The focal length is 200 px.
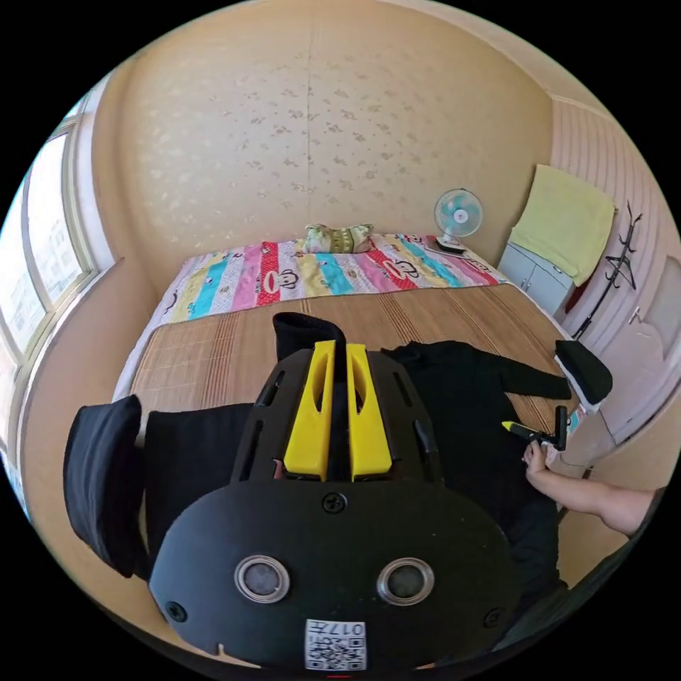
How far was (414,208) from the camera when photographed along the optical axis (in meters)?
1.505

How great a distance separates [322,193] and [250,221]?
61.0cm

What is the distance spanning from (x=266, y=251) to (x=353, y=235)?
66.8cm

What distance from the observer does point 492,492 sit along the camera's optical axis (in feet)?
1.213

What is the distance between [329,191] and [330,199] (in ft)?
0.218

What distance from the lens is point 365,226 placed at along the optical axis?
4.547 ft

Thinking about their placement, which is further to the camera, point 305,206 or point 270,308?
point 305,206

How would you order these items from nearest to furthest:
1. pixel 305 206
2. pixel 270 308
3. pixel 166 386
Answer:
pixel 166 386 → pixel 270 308 → pixel 305 206

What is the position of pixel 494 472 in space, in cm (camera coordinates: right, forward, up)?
(43.9, 40.6, -36.2)

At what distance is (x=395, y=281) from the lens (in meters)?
1.103

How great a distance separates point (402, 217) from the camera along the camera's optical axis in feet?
5.116

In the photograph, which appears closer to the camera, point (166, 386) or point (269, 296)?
point (166, 386)

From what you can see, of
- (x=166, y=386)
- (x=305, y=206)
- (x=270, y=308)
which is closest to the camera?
(x=166, y=386)

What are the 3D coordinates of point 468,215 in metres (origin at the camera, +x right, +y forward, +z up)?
(1.021, 1.220, 1.066)

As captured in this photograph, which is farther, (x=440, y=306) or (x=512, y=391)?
(x=440, y=306)

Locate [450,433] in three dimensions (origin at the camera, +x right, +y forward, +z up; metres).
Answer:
(0.320, 0.510, -0.253)

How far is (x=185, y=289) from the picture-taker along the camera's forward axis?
1022 millimetres

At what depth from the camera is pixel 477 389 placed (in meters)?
0.604

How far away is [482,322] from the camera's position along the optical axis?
2.857 feet

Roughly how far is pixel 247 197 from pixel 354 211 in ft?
2.853

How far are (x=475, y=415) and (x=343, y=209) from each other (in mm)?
1674

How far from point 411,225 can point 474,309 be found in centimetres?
116.9

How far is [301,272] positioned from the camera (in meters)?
1.132
